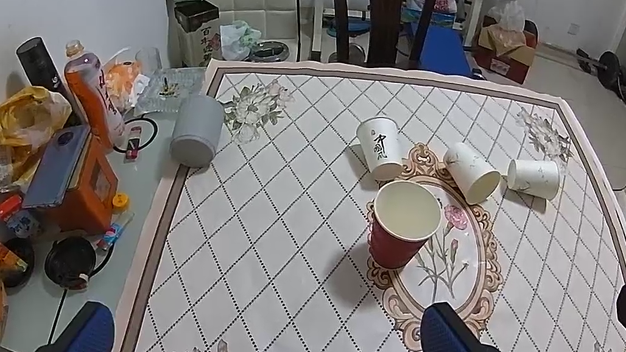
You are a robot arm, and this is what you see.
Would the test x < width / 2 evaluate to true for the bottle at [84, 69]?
Yes.

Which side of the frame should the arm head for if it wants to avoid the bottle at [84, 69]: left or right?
Right.

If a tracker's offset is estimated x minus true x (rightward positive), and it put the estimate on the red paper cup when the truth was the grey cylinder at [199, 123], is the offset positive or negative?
Positive.

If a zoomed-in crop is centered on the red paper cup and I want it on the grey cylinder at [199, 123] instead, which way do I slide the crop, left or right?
Left.

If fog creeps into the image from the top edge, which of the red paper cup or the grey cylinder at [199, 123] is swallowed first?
The grey cylinder.

